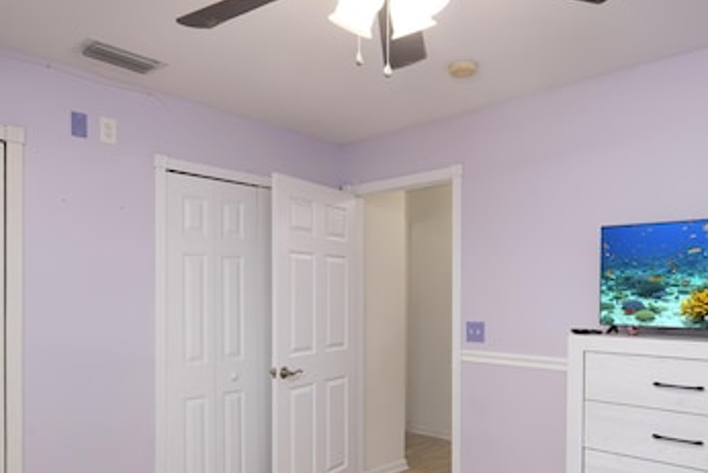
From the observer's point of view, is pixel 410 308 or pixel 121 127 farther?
pixel 410 308

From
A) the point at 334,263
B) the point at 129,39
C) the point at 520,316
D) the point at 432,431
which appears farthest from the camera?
the point at 432,431

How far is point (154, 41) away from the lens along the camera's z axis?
8.22 feet

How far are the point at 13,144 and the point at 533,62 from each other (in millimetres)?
2344

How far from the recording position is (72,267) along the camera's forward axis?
265 cm

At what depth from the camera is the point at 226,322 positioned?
3.21 metres

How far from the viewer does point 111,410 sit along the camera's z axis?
2.69m

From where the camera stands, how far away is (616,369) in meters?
2.20

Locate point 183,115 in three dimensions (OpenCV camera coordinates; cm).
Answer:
(-93, -63, 316)

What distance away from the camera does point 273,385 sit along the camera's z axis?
3.09m

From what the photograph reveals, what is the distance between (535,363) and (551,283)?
427 mm

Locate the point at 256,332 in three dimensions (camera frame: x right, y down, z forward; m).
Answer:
(-0.59, 0.60, 3.36)

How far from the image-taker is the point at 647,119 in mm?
2713

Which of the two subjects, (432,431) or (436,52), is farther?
(432,431)

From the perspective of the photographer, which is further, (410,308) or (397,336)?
(410,308)

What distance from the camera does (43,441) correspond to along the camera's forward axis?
246cm

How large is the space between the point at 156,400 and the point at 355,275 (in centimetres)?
153

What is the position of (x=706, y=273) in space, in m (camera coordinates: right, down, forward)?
(1.45, 0.16, 2.32)

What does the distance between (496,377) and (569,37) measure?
1.71m

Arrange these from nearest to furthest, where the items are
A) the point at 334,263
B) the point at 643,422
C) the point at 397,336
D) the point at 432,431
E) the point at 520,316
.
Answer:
the point at 643,422 < the point at 520,316 < the point at 334,263 < the point at 397,336 < the point at 432,431

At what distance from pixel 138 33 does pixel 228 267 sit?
131 cm

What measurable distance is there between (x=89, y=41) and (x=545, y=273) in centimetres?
239

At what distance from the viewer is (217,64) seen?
2723mm
